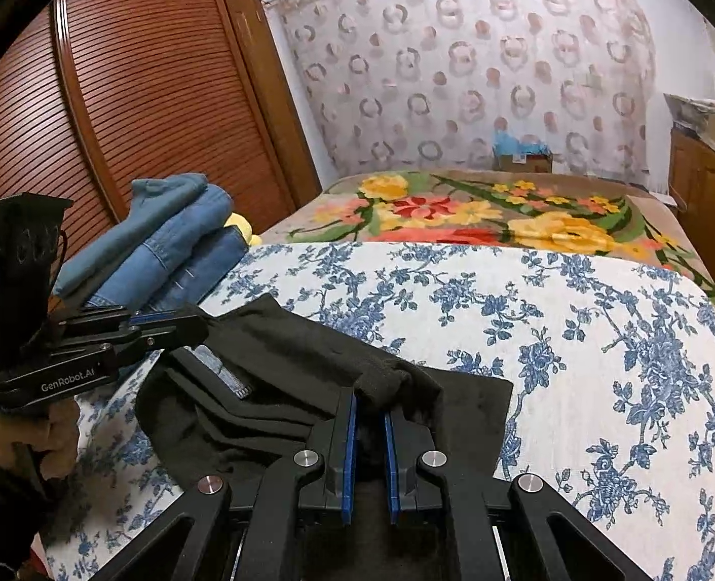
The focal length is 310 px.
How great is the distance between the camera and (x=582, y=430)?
12.1 cm

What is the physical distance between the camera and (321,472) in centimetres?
6.9

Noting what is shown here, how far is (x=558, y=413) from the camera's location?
13.4cm

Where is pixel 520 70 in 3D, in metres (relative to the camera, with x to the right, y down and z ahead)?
(0.862, -1.233, 1.242)

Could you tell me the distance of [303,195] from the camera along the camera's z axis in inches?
59.05

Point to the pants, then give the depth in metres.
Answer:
(279, 357), 0.174 metres

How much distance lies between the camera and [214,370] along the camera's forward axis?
0.177 meters

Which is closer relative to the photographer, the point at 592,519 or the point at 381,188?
the point at 592,519

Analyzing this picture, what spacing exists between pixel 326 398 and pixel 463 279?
0.494 feet

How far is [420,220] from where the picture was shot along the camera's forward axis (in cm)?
93.5

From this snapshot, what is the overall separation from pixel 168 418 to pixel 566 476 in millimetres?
228

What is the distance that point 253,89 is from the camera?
3.482ft

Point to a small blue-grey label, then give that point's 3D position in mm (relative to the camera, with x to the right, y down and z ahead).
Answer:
(223, 373), at (-81, 48, 174)

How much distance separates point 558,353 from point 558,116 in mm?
1805

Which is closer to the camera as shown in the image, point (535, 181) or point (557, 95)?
point (535, 181)

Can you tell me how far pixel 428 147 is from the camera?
1.800m

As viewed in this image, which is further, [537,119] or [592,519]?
[537,119]

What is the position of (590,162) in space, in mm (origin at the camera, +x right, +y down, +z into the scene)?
(1296, -767, 1318)

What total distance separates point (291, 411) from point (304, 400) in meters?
0.011

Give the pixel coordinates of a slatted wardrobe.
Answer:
(92, 124)
